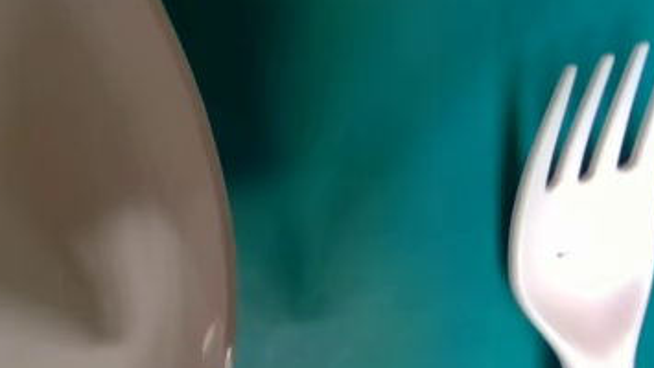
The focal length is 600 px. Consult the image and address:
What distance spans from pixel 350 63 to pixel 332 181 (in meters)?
0.019

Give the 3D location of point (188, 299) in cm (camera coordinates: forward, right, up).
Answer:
(9.9, -2.4, -2.0)

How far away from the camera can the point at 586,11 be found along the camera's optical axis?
99mm

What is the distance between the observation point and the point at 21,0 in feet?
0.265

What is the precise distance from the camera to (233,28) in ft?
0.294

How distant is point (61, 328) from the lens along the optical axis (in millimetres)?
99

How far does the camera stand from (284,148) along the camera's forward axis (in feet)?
0.321

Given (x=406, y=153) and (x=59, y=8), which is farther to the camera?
(x=406, y=153)

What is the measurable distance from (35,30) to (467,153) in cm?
7.0

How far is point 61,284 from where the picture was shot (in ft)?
0.315

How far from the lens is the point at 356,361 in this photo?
0.380ft

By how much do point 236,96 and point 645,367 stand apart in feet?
0.321

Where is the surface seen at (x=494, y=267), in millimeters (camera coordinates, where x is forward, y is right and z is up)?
(112, 30, -15)

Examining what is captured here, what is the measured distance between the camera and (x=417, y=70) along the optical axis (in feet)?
0.320

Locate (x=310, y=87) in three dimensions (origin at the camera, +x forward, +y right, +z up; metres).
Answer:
(0.095, -0.003, 0.015)

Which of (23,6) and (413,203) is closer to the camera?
(23,6)

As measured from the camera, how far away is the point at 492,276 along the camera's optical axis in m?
0.113

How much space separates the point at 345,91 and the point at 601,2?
0.040 meters

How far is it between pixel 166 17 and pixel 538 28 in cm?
5.6

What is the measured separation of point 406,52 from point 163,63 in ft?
0.122
